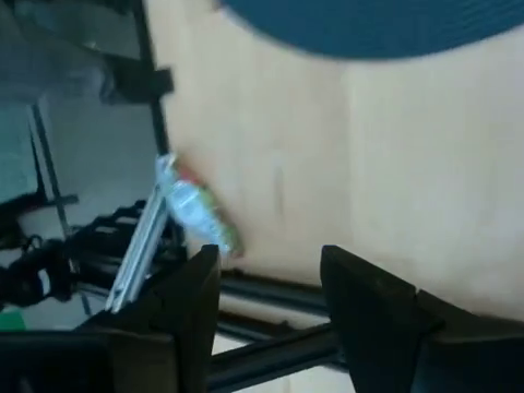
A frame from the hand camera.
Query: Give the pixel coordinates of a black frame rail.
Result: (266, 290)
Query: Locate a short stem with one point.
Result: not in the image
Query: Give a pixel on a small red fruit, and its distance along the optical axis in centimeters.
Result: not in the image
